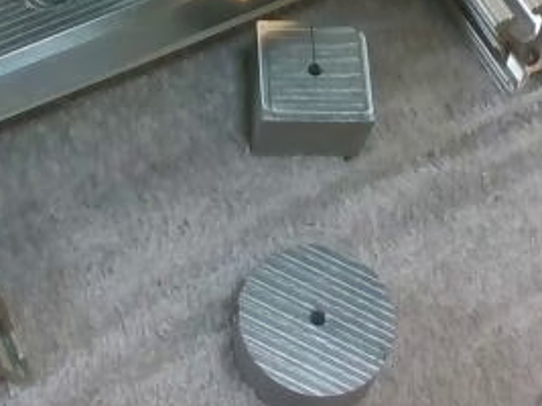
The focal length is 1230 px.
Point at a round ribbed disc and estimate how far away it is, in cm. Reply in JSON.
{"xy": [315, 315], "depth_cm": 38.6}
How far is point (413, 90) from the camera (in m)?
0.457
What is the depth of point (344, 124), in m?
0.419
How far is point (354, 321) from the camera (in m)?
0.385
